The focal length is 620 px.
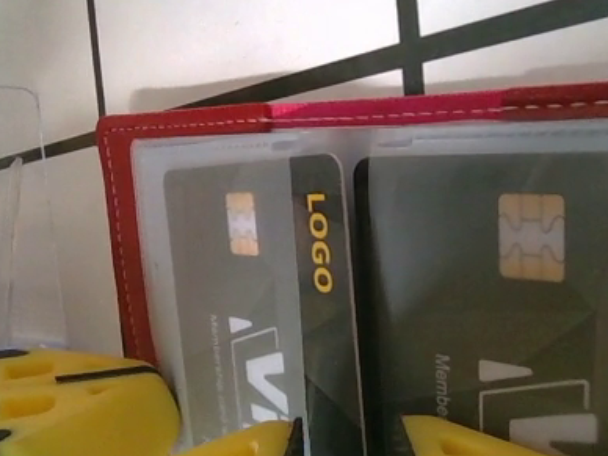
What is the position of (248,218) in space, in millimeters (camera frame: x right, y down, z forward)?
(-10, -2, 108)

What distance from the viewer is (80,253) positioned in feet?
0.602

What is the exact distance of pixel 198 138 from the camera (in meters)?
0.122

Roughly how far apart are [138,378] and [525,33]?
105mm

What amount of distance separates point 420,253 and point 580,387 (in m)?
0.027

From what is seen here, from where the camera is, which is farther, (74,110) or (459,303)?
(74,110)

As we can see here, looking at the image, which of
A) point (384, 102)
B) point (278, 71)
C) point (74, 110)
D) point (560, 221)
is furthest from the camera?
point (74, 110)

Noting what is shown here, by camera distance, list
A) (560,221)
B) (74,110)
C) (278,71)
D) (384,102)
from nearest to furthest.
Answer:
(560,221) < (384,102) < (278,71) < (74,110)

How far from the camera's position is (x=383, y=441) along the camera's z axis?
9.5cm

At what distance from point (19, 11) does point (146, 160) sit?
9.8cm

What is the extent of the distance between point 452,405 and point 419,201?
29 mm

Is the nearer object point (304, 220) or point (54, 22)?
point (304, 220)

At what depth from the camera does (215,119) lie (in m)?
0.120

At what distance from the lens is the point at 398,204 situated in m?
0.087

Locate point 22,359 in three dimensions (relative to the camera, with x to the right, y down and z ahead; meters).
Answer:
(-0.066, 0.031, 0.150)

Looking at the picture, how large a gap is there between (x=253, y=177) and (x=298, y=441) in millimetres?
43

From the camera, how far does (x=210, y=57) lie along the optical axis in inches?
5.20

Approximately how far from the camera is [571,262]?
7.0 cm

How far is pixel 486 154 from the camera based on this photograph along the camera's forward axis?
0.253ft

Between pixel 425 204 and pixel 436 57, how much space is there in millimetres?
25

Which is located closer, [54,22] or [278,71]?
[278,71]

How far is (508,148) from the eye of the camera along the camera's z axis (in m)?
0.075

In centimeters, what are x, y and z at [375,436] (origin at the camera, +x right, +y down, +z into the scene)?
(1.1, 3.2, 9.5)
